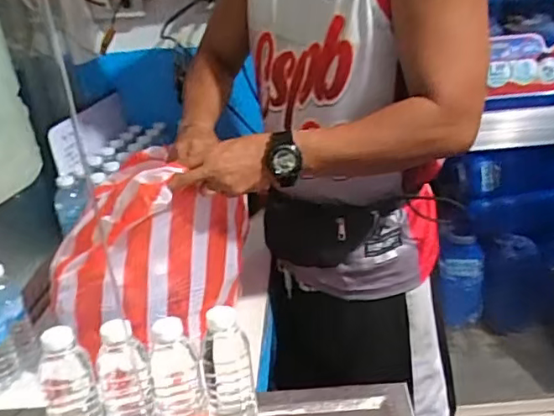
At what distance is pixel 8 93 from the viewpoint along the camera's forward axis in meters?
1.06

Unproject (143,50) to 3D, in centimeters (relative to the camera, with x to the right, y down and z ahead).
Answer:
(-31.6, -37.3, 135.8)

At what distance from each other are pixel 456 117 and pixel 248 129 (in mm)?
802

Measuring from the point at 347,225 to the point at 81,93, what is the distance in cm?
73.0

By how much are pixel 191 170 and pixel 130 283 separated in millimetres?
189

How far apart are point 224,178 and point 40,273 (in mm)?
467

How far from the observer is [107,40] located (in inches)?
54.51

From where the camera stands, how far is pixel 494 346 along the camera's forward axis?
2.16 metres

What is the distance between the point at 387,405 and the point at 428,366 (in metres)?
0.36

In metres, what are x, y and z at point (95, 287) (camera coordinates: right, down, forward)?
(-0.255, 0.112, 0.811)

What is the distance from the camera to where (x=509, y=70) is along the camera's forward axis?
136.4cm

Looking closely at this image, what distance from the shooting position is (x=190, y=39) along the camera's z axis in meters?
1.42

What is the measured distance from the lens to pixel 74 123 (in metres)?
1.27

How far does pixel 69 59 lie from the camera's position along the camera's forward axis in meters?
1.23

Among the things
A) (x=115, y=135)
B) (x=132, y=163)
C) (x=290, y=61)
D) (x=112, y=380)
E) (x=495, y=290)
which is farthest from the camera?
(x=495, y=290)

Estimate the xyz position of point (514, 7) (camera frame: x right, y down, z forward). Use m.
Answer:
(0.886, -0.744, 2.059)

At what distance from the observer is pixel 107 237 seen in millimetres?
784

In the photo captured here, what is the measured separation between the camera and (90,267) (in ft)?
2.61

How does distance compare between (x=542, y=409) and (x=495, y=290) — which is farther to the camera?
(x=495, y=290)

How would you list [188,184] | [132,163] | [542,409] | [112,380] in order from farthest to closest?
[542,409] > [132,163] > [188,184] > [112,380]

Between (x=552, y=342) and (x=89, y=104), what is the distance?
6.190ft

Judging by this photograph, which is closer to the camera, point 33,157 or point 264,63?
point 264,63

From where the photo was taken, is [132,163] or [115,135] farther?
[115,135]
